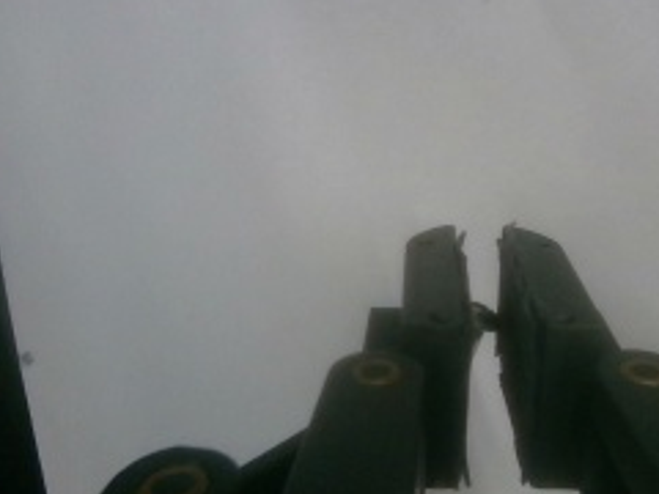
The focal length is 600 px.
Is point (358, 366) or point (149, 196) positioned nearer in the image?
point (358, 366)

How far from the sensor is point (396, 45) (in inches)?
6.36

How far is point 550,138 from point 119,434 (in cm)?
12.7

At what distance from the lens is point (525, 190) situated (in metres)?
0.145

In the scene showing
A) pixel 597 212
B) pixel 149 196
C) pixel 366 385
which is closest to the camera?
pixel 366 385

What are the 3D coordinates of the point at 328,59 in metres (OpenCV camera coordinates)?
(0.000, -0.052, 0.164)

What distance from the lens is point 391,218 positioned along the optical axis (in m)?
0.150

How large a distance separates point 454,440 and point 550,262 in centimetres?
3.1

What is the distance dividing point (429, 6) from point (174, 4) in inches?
2.88

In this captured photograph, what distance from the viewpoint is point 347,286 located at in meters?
0.148

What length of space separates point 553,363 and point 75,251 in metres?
0.128

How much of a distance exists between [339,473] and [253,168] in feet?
0.366

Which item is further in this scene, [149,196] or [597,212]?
[149,196]

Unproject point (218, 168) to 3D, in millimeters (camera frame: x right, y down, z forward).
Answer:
(-28, -21, 162)

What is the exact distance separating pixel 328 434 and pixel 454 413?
25mm

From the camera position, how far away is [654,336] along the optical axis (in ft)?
0.431

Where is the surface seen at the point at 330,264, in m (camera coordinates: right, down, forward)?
(0.001, 0.004, 0.150)

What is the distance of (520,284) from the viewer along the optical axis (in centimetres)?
8.8

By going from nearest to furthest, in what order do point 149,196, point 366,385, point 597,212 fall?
point 366,385, point 597,212, point 149,196

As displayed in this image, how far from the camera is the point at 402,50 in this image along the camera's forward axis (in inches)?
6.34

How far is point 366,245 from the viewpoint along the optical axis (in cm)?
15.0

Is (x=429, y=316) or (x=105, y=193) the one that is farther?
(x=105, y=193)

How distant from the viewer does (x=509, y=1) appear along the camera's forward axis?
15.9cm
